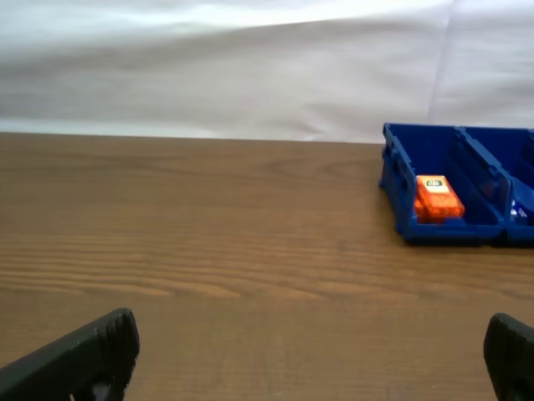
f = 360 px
Q: Is the orange pack at pixel <438, 206> inside 60cm of the manipulator's finger tips?
(A) Yes
(B) No
A: A
